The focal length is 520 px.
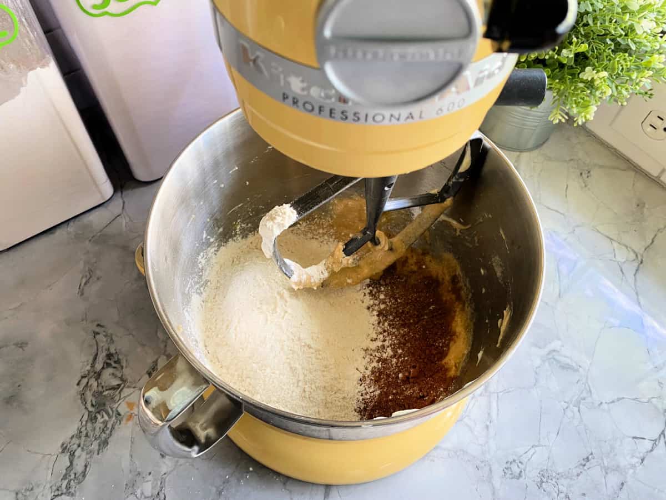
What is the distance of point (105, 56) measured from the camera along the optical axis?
58 cm

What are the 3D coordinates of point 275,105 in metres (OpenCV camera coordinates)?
(-0.03, -0.07, 0.26)

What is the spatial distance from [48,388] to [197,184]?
1.01 ft

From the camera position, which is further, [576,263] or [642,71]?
[576,263]

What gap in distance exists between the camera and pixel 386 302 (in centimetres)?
61

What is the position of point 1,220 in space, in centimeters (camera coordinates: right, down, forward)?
(-43, -4, 67)

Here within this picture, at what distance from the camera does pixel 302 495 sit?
1.81 ft

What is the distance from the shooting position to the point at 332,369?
56 centimetres

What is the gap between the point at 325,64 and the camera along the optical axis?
22 cm

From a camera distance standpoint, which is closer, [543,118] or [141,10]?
[141,10]

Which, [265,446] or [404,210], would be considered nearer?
[265,446]

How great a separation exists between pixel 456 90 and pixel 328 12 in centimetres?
7

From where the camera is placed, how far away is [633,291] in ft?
2.27

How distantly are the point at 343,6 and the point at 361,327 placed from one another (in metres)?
0.43

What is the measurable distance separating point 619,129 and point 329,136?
2.27ft

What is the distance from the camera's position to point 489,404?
61cm

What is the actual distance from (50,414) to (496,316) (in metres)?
0.51

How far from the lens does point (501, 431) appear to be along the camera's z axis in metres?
0.60

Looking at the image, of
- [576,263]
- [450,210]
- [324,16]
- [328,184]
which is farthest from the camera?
[576,263]

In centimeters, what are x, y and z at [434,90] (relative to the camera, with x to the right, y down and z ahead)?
(5, -7, 23)

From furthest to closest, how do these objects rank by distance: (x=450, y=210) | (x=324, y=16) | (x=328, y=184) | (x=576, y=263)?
(x=576, y=263), (x=450, y=210), (x=328, y=184), (x=324, y=16)

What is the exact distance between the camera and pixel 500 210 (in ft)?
1.71

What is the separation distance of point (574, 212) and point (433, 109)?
1.96ft
